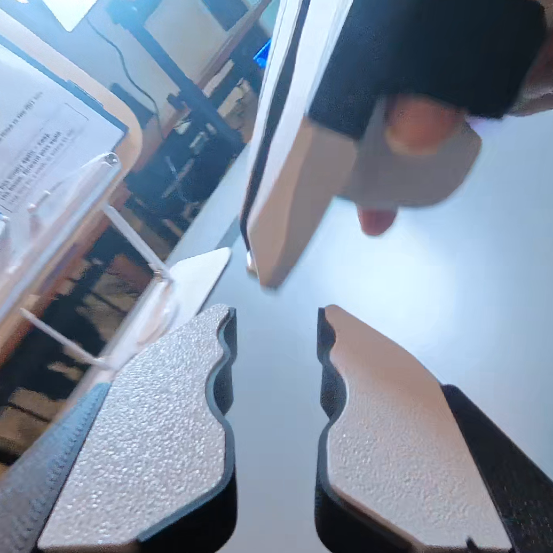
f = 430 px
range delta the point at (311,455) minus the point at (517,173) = -4.3 cm
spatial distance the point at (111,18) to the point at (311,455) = 74.0 cm
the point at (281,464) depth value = 24.8 cm
